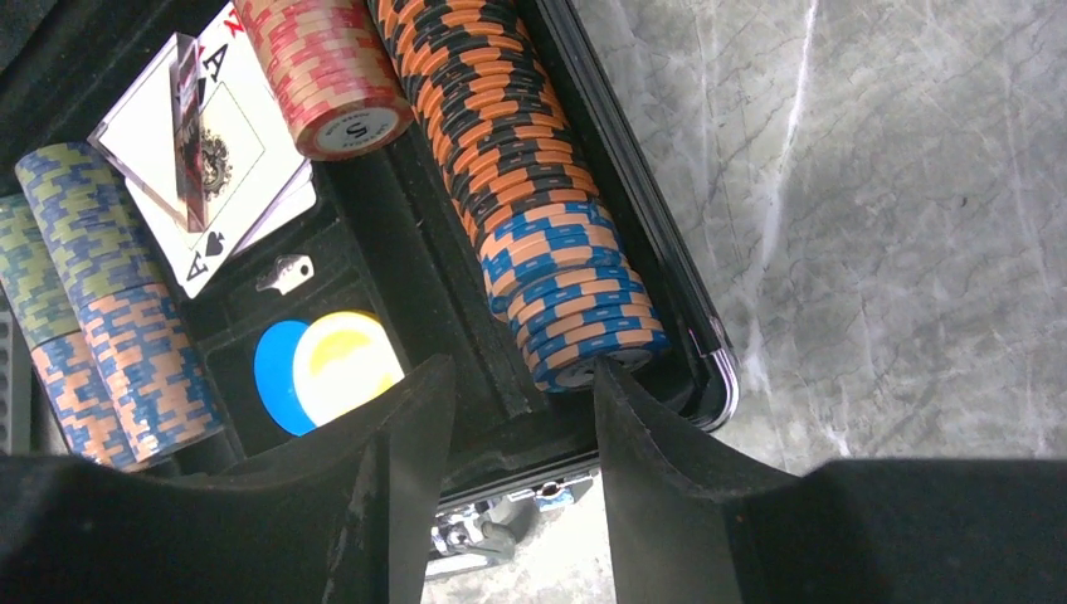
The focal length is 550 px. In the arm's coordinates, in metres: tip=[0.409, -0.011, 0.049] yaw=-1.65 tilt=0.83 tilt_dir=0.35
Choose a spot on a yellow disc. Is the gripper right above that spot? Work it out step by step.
Yellow disc: at (346, 365)
Spot straight below the gripper: (522, 367)
Gap right in the picture ≈ -0.080 m
Gap up in the picture ≈ -0.011 m
Picture right, in the arm's axes = (cos(yaw), sin(yaw)) = (cos(-1.65), sin(-1.65)) = (-0.079, -0.997)
Picture up, in the arm's axes = (-sin(yaw), cos(yaw)) = (0.997, -0.079)
Move = gap right × picture right + gap up × picture up = -0.080 × (-0.079, -0.997) + (-0.011) × (0.997, -0.079) = (-0.005, 0.081) m
New position = tip + move = (0.409, -0.011) + (-0.005, 0.081) = (0.404, 0.070) m
Length of the move = √((-0.005)² + 0.081²) = 0.081 m
Lined up (within 0.02 m)? 0.081 ≥ 0.02, so no
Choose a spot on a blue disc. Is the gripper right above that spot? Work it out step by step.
Blue disc: at (276, 349)
Spot straight below the gripper: (522, 367)
Gap right in the picture ≈ -0.125 m
Gap up in the picture ≈ -0.011 m (measured parallel to the ground, though from here the point appears above the landing spot)
Picture right, in the arm's axes = (cos(yaw), sin(yaw)) = (cos(-1.65), sin(-1.65)) = (-0.079, -0.997)
Picture up, in the arm's axes = (-sin(yaw), cos(yaw)) = (0.997, -0.079)
Move = gap right × picture right + gap up × picture up = -0.125 × (-0.079, -0.997) + (-0.011) × (0.997, -0.079) = (-0.001, 0.125) m
New position = tip + move = (0.409, -0.011) + (-0.001, 0.125) = (0.408, 0.114) m
Length of the move = √((-0.001)² + 0.125²) = 0.125 m
Lined up (within 0.02 m)? 0.125 ≥ 0.02, so no
